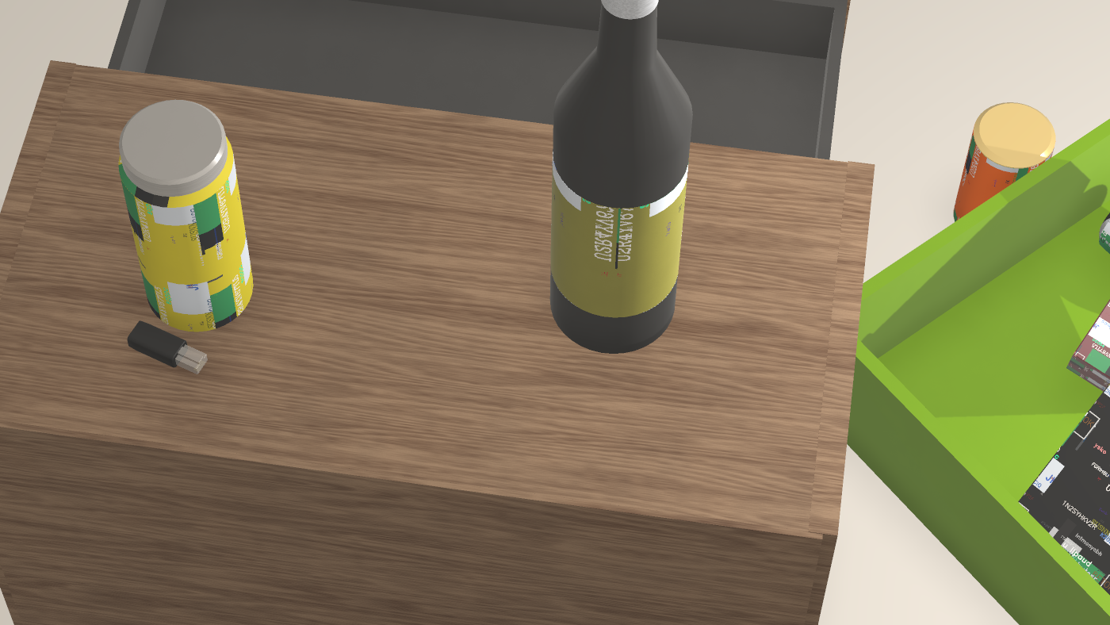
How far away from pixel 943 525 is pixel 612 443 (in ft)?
1.80

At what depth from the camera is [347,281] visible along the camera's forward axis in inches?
61.24

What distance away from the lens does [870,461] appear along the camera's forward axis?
2016 millimetres

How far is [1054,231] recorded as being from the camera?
2132 mm

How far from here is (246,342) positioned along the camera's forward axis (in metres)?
1.53

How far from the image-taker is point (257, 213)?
158.2 cm

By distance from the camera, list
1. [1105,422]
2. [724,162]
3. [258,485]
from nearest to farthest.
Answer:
[258,485] < [724,162] < [1105,422]

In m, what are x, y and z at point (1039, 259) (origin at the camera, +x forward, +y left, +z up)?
(2.131, -0.403, 0.044)

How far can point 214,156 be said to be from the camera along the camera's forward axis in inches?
55.71

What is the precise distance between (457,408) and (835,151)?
0.77 metres

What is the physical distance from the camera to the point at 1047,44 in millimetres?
2260

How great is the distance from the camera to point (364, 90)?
1.75 meters

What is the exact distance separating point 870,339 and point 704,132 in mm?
370

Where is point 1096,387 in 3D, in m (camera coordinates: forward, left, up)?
(2.063, -0.437, -0.060)

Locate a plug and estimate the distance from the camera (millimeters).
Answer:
[166,347], 1514 millimeters

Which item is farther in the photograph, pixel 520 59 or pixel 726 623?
pixel 520 59

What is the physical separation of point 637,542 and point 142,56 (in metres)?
0.51

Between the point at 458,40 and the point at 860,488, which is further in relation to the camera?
the point at 860,488
